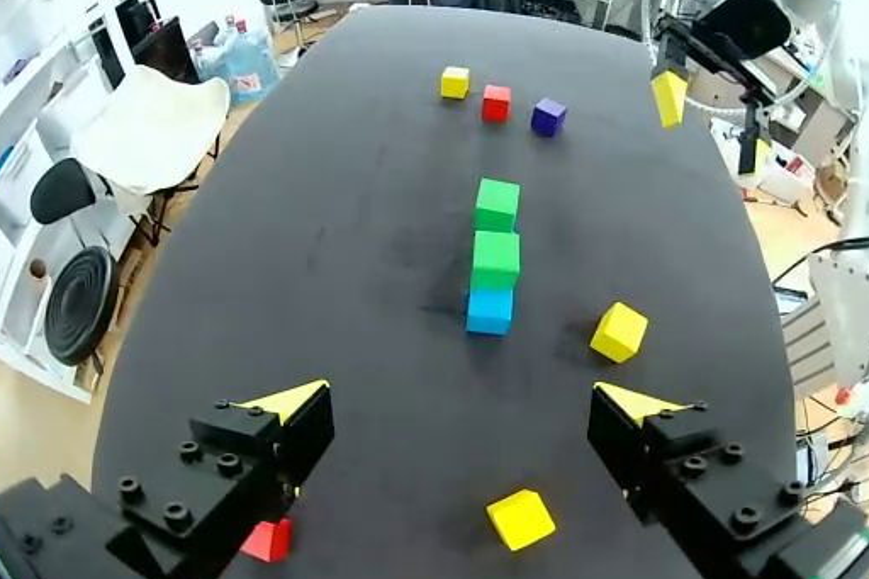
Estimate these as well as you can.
Q: Before I do anything, I need to know how wide the free blue cube at x=489, y=304 is.
A: 3.1 cm.
Q: How broad is the green cube at x=494, y=248?
A: 3.0 cm.
Q: farther from camera: the red cube at x=498, y=95 or the yellow cube at x=520, y=517?
A: The red cube.
Q: How far is the free blue cube at x=489, y=304 from me, looking through this camera?
A: 24.6 cm.
Q: Depth to the green cube at x=494, y=248, please.
A: 23.6 cm.
